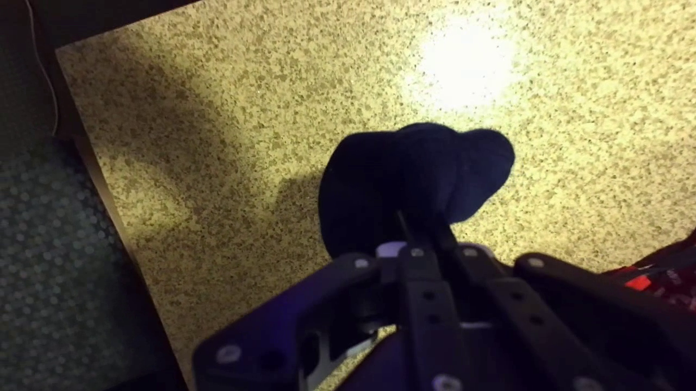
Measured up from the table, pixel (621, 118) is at 0.0cm.
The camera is 47.1cm above the table.
